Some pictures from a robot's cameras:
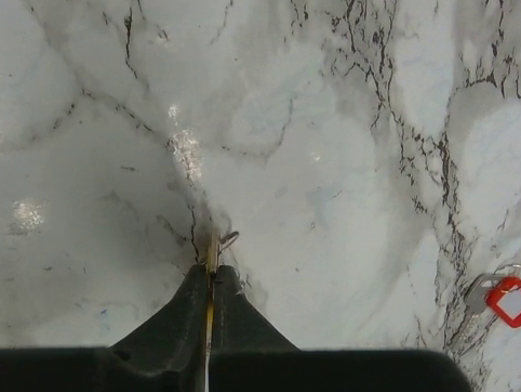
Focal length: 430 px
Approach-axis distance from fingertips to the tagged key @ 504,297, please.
33 millimetres.

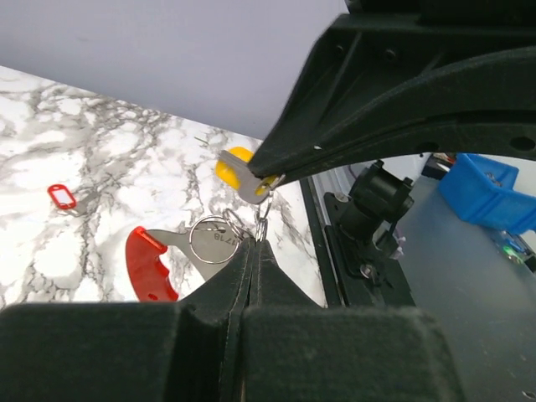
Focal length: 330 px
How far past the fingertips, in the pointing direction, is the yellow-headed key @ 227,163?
51 millimetres.

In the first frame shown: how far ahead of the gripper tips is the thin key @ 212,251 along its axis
13 millimetres.

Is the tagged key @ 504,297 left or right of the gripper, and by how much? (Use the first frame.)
155 millimetres to the right.

